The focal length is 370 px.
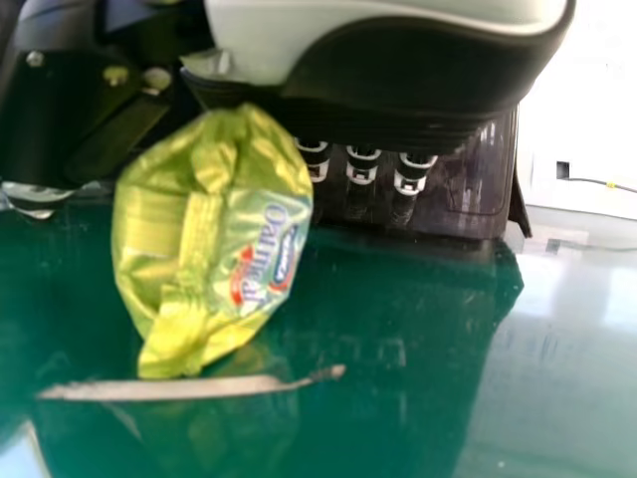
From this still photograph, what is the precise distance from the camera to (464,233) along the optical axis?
172 mm

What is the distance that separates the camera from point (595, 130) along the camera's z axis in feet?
1.851

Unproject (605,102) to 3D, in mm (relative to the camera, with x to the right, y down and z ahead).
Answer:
(462, -234, 545)

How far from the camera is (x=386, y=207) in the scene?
179mm

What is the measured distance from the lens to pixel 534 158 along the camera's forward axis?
24.88 inches

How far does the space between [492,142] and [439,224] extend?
47mm

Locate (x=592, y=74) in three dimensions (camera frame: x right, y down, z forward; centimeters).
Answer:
(44.4, -28.7, 54.9)

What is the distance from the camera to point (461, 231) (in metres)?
0.174

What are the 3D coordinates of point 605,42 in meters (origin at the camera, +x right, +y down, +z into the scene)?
(0.464, -0.342, 0.517)

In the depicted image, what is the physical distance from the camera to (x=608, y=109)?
0.544m

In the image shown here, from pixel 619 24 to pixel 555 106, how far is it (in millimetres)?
205

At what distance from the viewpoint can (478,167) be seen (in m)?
0.167

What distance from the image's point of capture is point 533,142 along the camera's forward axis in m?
0.632

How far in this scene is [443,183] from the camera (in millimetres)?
174
